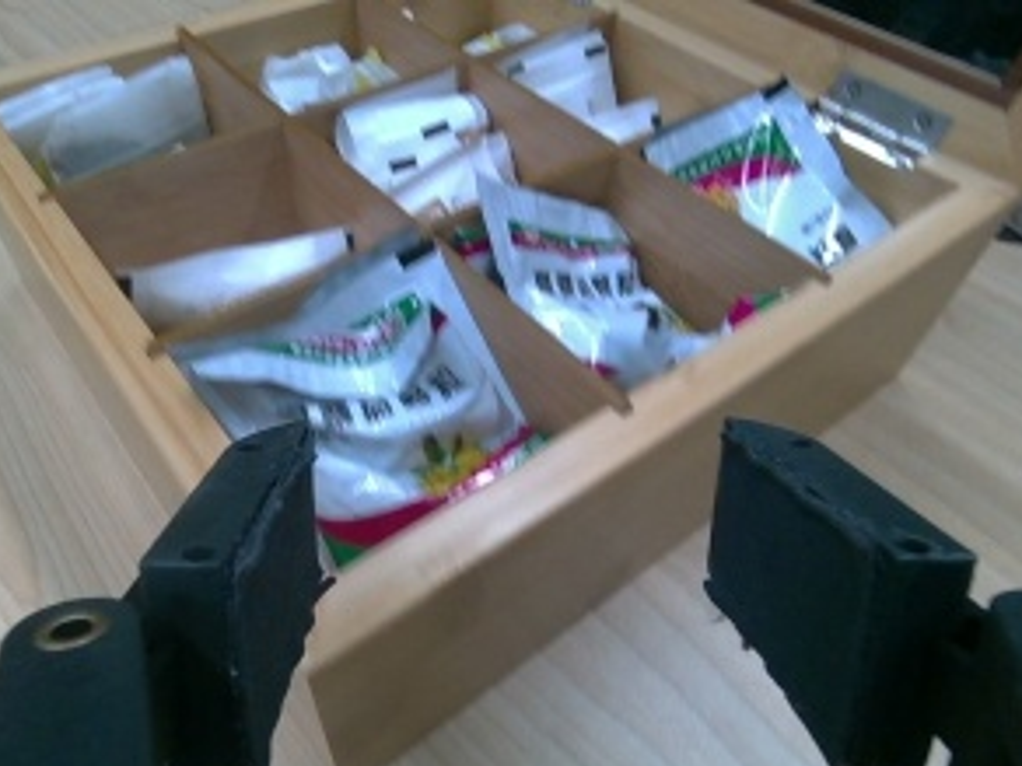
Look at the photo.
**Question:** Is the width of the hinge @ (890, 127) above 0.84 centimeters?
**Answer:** yep

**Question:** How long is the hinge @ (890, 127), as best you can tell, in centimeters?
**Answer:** around 3.7 centimeters

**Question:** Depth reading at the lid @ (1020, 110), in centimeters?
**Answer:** Roughly 20.8 centimeters from the viewpoint.

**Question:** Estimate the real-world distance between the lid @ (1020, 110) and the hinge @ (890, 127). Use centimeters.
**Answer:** Around 3.2 centimeters, point to point.

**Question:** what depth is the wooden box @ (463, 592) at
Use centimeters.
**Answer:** Depth: 13.7 centimeters.

